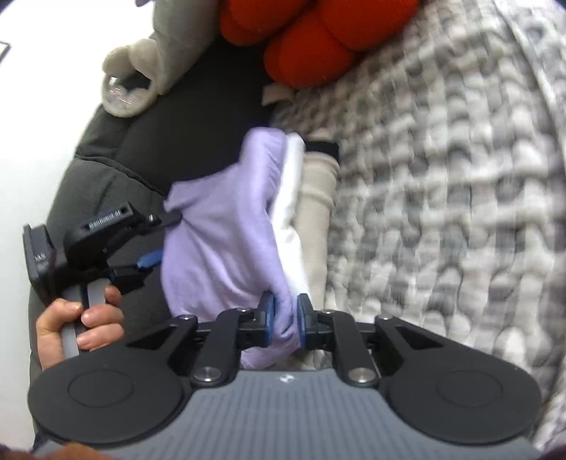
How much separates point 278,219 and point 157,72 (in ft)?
1.422

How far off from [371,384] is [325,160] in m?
0.204

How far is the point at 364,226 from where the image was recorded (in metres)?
0.200

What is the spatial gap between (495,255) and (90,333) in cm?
29.7

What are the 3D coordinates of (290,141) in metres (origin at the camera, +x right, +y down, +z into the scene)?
(0.005, -0.083, 0.223)

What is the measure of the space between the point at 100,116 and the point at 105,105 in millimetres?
51

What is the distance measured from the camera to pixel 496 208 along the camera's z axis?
0.111 metres

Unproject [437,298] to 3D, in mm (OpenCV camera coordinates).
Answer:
(87, 36, 129)

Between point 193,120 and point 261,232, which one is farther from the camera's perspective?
point 193,120

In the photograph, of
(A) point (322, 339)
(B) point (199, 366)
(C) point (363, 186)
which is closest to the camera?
(B) point (199, 366)

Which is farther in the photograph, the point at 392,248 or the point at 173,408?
the point at 392,248

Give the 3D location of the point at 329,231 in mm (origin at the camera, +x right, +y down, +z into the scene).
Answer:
(40, -4, 234)

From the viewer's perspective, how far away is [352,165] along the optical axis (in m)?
0.233

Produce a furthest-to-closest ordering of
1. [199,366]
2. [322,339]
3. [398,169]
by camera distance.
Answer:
[398,169] > [322,339] > [199,366]

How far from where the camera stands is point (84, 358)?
5.2cm

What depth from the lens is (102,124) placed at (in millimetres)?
453

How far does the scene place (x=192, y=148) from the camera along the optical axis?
1.506 feet

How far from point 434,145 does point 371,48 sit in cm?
20.2

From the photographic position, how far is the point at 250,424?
0.042 meters

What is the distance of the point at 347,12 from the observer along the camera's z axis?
214 millimetres

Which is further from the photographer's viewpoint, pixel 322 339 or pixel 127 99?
pixel 127 99

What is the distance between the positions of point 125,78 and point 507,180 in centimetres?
66.0

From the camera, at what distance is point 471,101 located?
0.446 ft
